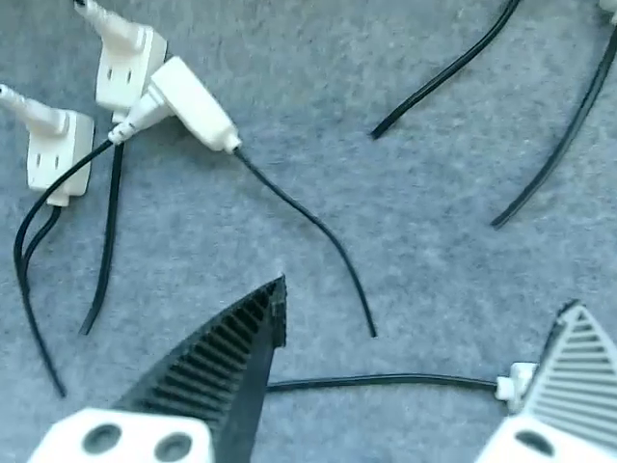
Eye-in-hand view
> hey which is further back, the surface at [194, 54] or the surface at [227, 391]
The surface at [194, 54]
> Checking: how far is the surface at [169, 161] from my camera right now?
Approximately 0.259 m
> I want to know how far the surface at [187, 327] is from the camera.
Approximately 0.259 m
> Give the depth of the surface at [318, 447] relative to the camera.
Approximately 0.250 m
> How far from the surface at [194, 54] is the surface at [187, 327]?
Approximately 0.161 m
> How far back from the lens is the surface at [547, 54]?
Approximately 0.231 m
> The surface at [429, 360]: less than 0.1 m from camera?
Nope
